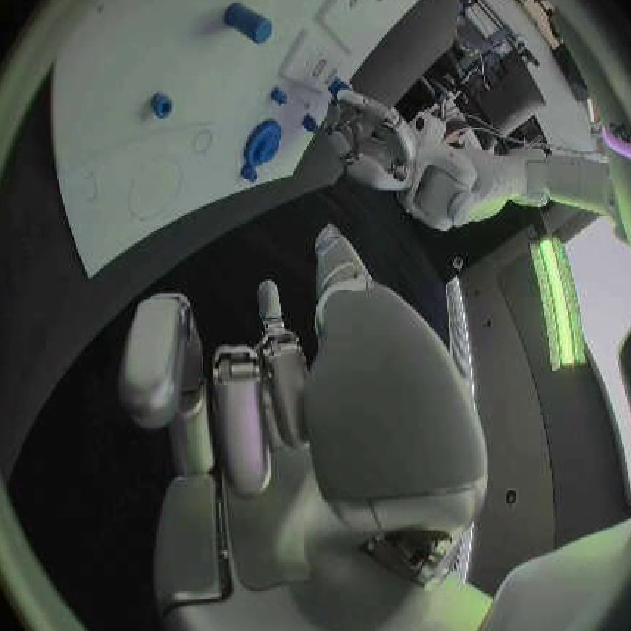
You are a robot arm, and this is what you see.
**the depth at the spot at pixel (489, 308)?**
1.64 m.

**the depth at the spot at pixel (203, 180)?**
0.20 m.

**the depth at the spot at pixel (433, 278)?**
2.24 m.

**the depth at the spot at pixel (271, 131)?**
0.22 m.

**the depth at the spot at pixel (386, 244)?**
1.64 m.

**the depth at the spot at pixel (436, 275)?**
2.37 m.

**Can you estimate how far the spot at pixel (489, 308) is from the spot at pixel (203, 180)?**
2.47 m.

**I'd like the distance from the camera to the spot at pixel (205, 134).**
0.15 m.

